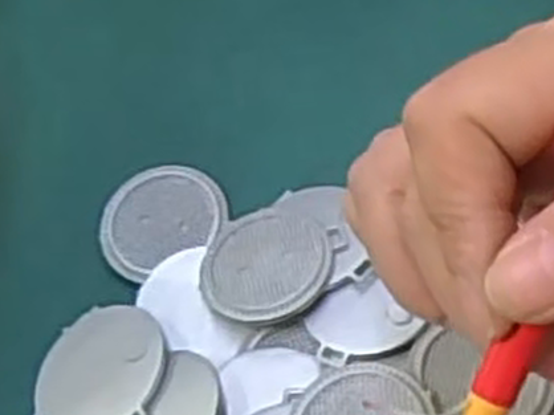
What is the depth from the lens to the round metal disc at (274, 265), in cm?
32.3
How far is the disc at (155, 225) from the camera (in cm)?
34.2
